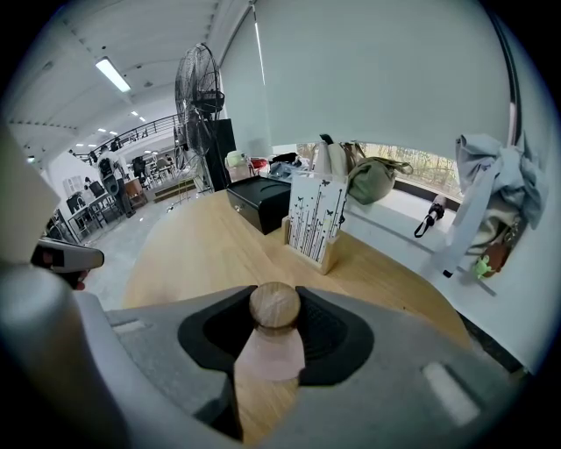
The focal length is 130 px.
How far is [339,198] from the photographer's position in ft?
0.520

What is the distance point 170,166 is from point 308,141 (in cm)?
493.9

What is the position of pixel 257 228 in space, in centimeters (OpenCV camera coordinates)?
(-5.2, 1.3, 31.6)

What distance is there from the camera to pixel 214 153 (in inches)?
33.52

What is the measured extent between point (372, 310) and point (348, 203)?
2.126ft

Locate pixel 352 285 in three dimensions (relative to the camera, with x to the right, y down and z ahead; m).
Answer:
(0.108, 0.091, 0.167)

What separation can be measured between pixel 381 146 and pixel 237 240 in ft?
2.893

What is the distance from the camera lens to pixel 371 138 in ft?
1.860

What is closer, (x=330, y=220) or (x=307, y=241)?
(x=330, y=220)

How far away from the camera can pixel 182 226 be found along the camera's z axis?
38.6 cm

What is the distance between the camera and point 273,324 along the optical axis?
0.079m

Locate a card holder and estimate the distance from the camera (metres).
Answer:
(316, 219), 0.192 metres

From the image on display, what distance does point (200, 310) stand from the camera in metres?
0.061

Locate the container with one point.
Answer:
(269,353)

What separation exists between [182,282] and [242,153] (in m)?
0.460

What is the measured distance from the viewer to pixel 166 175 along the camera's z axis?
11.826 ft

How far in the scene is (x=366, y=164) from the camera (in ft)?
1.468

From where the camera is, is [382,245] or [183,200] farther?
[183,200]

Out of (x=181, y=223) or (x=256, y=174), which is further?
(x=256, y=174)
